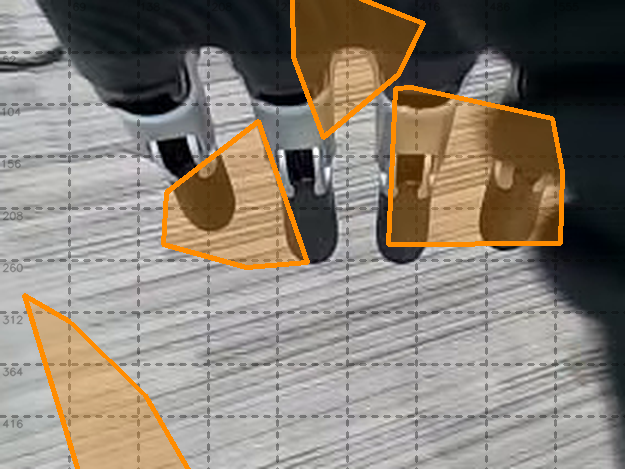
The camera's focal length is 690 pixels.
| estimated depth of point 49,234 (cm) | 60.4 |
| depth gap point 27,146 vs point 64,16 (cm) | 53.8 |
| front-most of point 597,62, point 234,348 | point 597,62 |
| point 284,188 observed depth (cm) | 17.9 |
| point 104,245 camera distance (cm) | 60.8 |
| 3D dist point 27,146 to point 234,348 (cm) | 24.4 |
